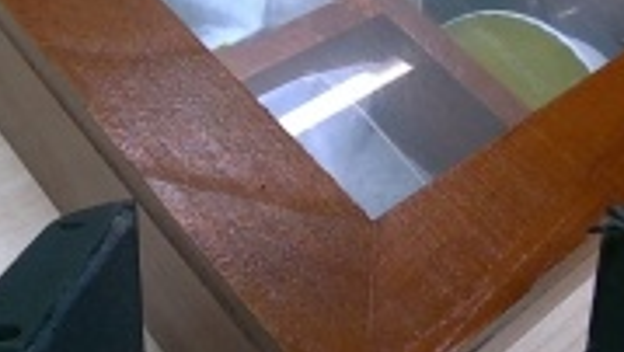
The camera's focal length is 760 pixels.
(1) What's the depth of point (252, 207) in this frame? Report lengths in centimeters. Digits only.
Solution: 10.8
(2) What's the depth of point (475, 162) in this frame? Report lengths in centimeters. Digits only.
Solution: 11.8
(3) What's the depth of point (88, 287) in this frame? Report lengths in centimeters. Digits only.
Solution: 7.9
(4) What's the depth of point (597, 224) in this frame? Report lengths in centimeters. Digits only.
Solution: 11.4
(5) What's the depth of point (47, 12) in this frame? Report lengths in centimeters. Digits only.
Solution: 12.5
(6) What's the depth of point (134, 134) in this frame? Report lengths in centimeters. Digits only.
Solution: 11.1
